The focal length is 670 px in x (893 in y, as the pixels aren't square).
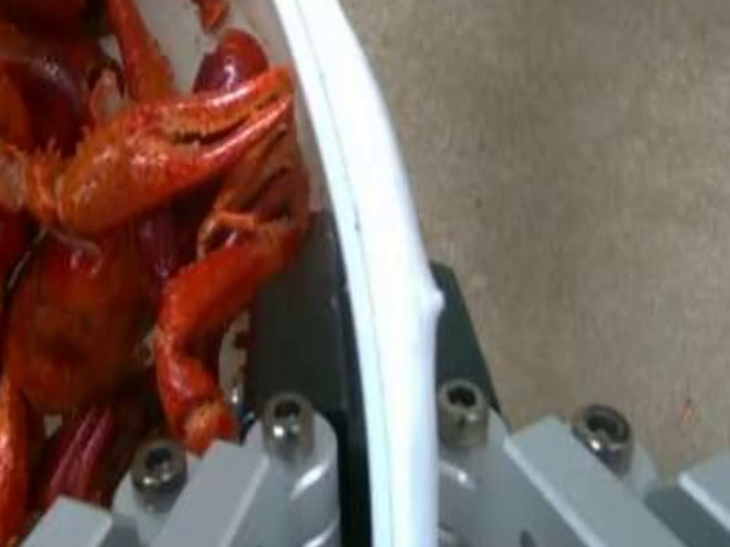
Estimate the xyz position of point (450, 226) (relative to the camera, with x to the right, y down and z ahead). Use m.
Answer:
(0.088, -0.038, 0.719)

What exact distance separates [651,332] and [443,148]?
0.24m

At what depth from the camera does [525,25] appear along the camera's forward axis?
0.68 meters

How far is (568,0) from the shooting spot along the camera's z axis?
26.30 inches

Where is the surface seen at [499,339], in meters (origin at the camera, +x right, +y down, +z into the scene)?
(0.136, 0.049, 0.716)

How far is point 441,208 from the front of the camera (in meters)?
0.72

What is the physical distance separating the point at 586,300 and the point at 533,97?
159mm

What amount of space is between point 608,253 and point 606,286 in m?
0.02

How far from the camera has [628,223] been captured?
675 mm

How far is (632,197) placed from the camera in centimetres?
67.1

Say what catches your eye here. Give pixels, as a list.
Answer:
- shrimp (57,237)

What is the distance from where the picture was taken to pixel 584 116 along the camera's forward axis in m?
0.67

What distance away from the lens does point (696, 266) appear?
0.66 meters

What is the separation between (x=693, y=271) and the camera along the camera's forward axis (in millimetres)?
664

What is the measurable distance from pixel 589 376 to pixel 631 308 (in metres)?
0.06
